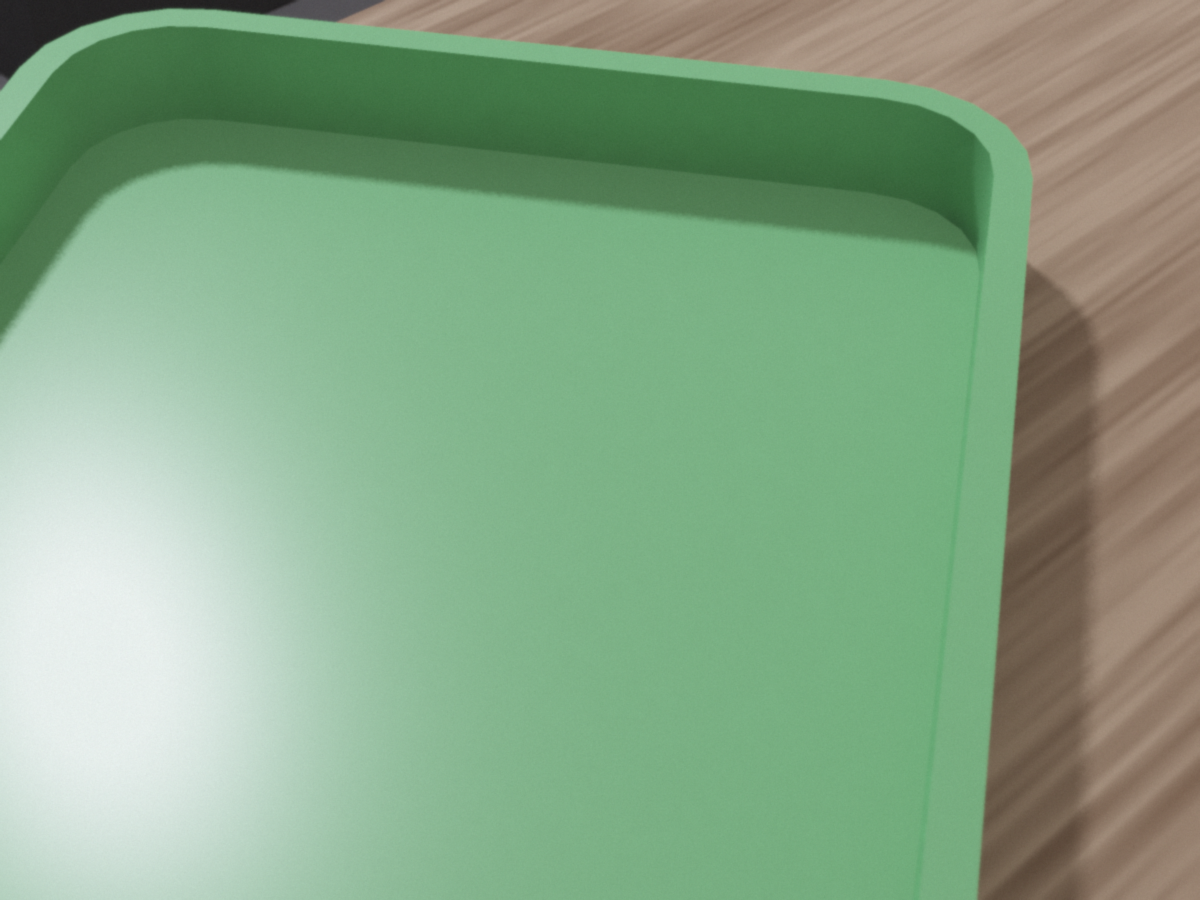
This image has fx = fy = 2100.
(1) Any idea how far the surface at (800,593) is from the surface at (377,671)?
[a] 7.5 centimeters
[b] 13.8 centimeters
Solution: a
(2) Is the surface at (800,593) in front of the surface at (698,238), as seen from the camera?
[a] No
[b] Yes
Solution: b
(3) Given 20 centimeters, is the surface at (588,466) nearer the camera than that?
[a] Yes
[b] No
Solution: b
